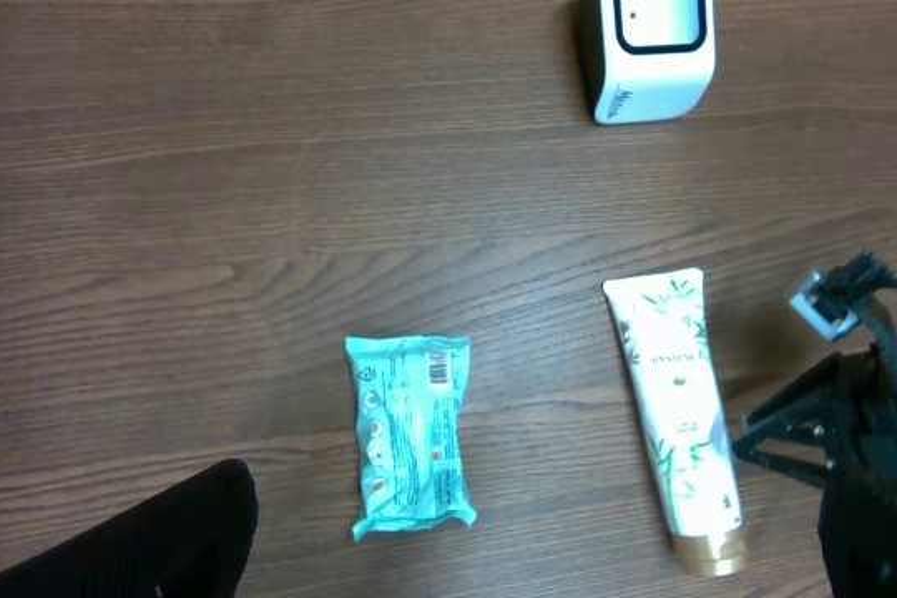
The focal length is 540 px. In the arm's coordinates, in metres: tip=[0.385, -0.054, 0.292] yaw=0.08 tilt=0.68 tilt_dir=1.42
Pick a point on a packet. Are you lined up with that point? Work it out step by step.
Packet: pixel (411, 436)
Going straight down, the gripper lands at: (452, 434)
Gap right in the image ~ -0.026 m
Gap up in the image ~ -0.001 m
Image right, in the arm's axes = (cos(yaw), sin(yaw)) = (cos(0.08), sin(0.08)) = (0.997, 0.080)
Image up, in the arm's axes = (-sin(yaw), cos(yaw)) = (-0.080, 0.997)
Move = gap right * image right + gap up * image up = -0.026 * (0.997, 0.080) + (-0.001) * (-0.080, 0.997) = (-0.026, -0.003) m
New position = tip + move = (0.385, -0.054) + (-0.026, -0.003) = (0.359, -0.057) m
Length of the move = sqrt((-0.026)**2 + (-0.003)**2) = 0.026 m
Lined up (within 0.02 m)? 0.026 >= 0.02, so no
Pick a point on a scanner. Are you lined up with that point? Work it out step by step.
Scanner: pixel (650, 49)
Going straight down, the gripper lands at: (452, 434)
Gap right in the image ~ 0.131 m
Gap up in the image ~ 0.274 m
Image right, in the arm's axes = (cos(yaw), sin(yaw)) = (cos(0.08), sin(0.08)) = (0.997, 0.080)
Image up, in the arm's axes = (-sin(yaw), cos(yaw)) = (-0.080, 0.997)
Move = gap right * image right + gap up * image up = 0.131 * (0.997, 0.080) + 0.274 * (-0.080, 0.997) = (0.109, 0.284) m
New position = tip + move = (0.385, -0.054) + (0.109, 0.284) = (0.494, 0.230) m
Length of the move = sqrt(0.109**2 + 0.284**2) = 0.304 m
Lined up (within 0.02 m)? 0.304 >= 0.02, so no
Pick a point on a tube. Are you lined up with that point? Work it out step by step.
Tube: pixel (676, 414)
Going straight down, the gripper lands at: (452, 434)
Gap right in the image ~ 0.160 m
Gap up in the image ~ 0.014 m
Image right, in the arm's axes = (cos(yaw), sin(yaw)) = (cos(0.08), sin(0.08)) = (0.997, 0.080)
Image up, in the arm's axes = (-sin(yaw), cos(yaw)) = (-0.080, 0.997)
Move = gap right * image right + gap up * image up = 0.160 * (0.997, 0.080) + 0.014 * (-0.080, 0.997) = (0.158, 0.027) m
New position = tip + move = (0.385, -0.054) + (0.158, 0.027) = (0.543, -0.027) m
Length of the move = sqrt(0.158**2 + 0.027**2) = 0.160 m
Lined up (within 0.02 m)? 0.160 >= 0.02, so no
